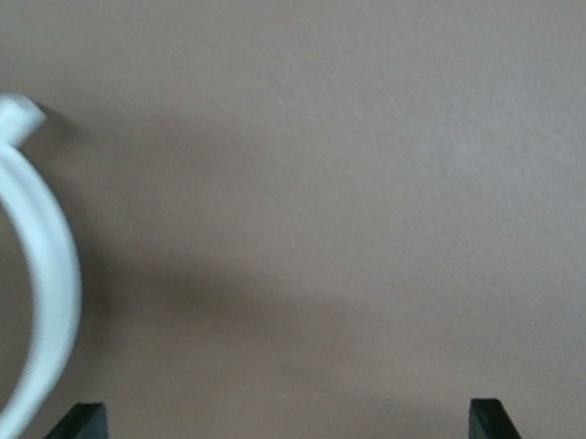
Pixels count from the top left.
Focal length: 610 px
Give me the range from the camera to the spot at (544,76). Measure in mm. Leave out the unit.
253
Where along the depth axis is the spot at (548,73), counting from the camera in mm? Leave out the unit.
253
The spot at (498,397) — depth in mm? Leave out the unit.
276
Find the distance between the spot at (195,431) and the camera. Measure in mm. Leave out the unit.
267
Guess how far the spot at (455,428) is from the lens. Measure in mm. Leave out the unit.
277
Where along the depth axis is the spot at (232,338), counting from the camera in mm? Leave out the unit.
261
